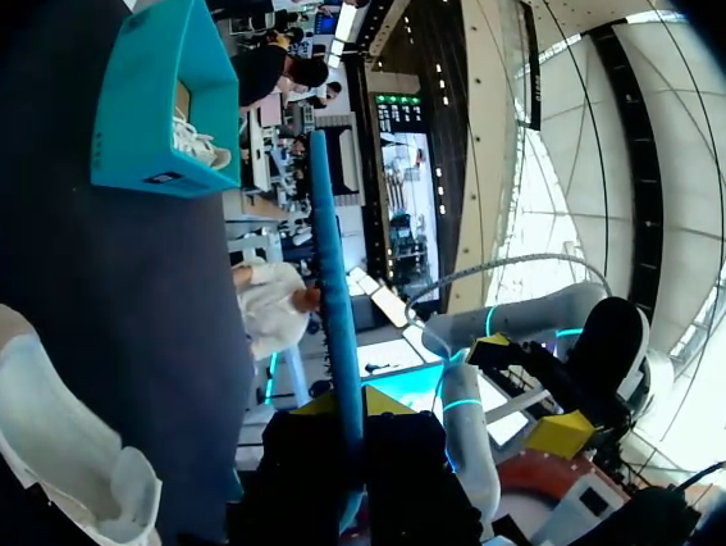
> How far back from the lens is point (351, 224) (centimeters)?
In camera coordinates, point (351, 224) has a depth of 749 cm.
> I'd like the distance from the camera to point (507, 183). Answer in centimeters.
Seen from the camera, point (507, 183) lies at a depth of 522 cm.
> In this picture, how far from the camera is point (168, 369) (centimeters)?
Seen from the camera, point (168, 369) lies at a depth of 36 cm.
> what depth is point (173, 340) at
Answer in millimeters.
The range from the camera to point (173, 340) is 406 mm.
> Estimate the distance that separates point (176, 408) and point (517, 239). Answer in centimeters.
Between point (176, 408) and point (517, 239), the distance is 637 cm.
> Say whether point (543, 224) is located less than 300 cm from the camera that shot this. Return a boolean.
False
